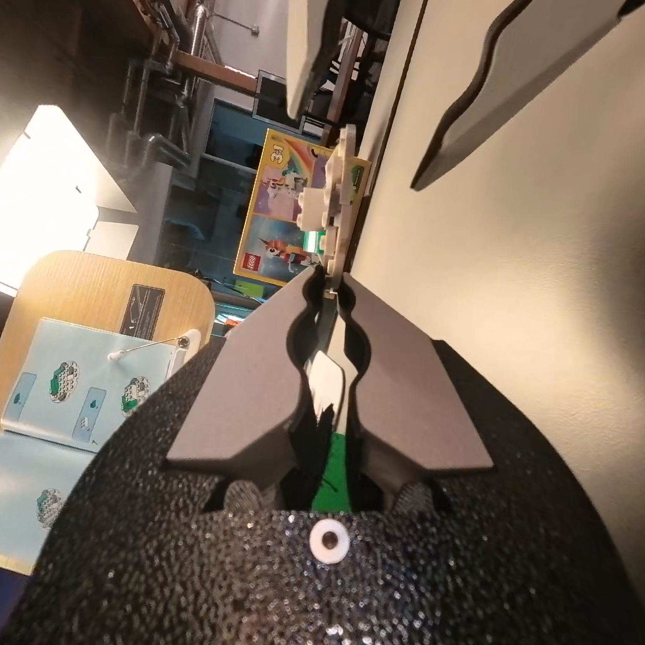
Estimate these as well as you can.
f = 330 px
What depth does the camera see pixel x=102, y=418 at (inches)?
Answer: 14.4 inches.
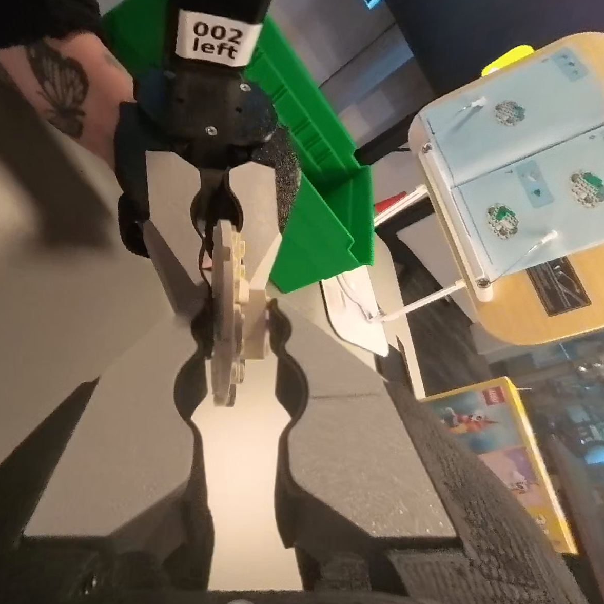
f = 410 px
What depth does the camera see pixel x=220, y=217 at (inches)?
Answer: 8.0 inches.
